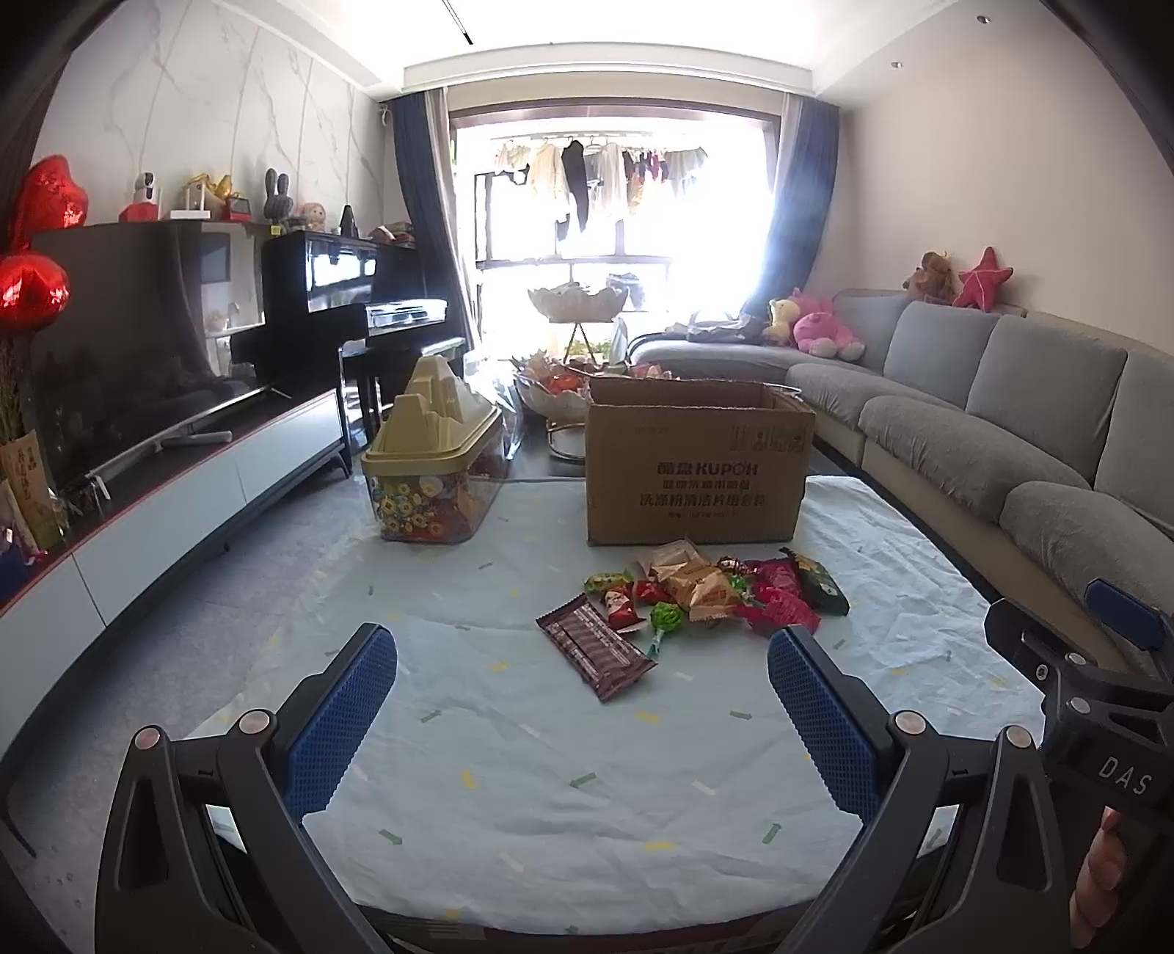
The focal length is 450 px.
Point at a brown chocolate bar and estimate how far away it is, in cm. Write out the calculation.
Pixel: (594, 652)
Opposite edges: (570, 664), (612, 629)
Size in pixels = sqrt((612 - 570)^2 + (664 - 629)^2) = 55 px
Actual size ≈ 4.0 cm
Distance from the camera = focal length * actual size / size in pixels = 450 * 4.0 / 55 = 32.7 cm
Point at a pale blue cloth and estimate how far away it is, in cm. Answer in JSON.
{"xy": [513, 734], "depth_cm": 25.7}
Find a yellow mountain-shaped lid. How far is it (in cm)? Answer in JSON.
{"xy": [436, 461], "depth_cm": 43.4}
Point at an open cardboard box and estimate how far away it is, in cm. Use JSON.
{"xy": [698, 470], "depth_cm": 42.8}
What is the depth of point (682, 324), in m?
2.310
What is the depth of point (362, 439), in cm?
212.4
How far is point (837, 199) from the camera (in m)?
2.217
